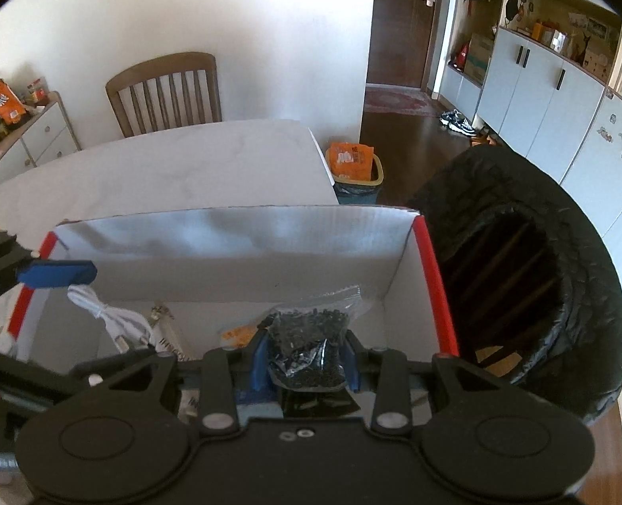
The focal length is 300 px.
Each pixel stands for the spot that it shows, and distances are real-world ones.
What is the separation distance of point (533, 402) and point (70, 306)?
0.291 metres

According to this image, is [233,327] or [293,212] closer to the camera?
[293,212]

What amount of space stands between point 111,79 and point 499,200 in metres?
1.248

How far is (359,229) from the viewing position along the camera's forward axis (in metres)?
0.186

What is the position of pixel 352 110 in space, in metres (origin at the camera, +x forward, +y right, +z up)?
(1.131, 0.175, 0.600)

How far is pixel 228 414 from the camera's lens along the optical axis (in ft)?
0.182

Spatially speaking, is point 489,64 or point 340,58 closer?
point 340,58

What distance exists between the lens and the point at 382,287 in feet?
0.771

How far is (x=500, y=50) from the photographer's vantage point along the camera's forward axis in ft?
4.565

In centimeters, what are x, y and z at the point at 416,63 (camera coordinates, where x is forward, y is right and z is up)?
(233.7, 104.0, 187.0)

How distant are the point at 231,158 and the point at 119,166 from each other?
0.202m

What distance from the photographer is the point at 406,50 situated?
7.299ft

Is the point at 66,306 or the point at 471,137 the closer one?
the point at 66,306

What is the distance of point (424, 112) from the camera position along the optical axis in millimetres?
2221

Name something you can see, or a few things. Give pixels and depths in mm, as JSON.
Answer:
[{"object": "orange bag", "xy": [355, 165], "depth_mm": 1126}, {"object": "big black round bin", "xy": [523, 290], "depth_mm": 421}]

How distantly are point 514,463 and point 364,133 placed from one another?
2.120 metres

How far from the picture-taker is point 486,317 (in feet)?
1.657

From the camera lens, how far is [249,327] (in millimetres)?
219
